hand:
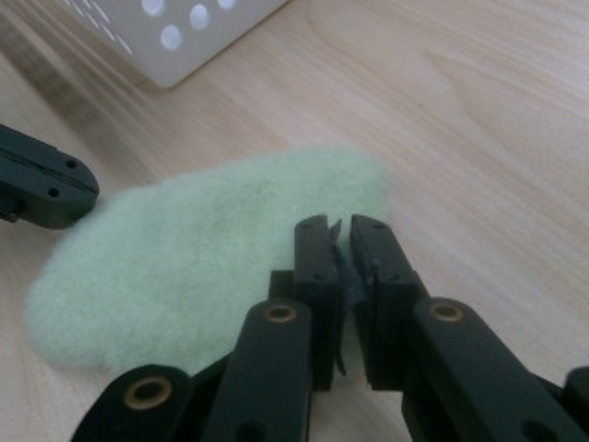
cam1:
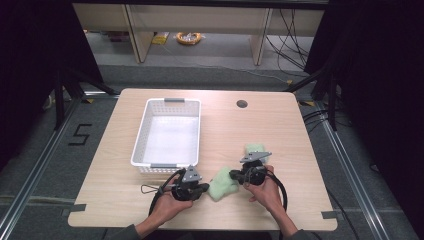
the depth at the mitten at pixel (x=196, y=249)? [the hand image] The camera is 0.106 m from the mitten at pixel (x=196, y=249).
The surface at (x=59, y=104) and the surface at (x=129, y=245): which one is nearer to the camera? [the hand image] Closer: the surface at (x=129, y=245)
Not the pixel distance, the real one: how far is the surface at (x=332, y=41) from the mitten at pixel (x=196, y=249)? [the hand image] approx 0.122 m
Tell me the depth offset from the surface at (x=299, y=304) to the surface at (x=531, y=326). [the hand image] 0.040 m, approximately.
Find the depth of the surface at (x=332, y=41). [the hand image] About 0.179 m.
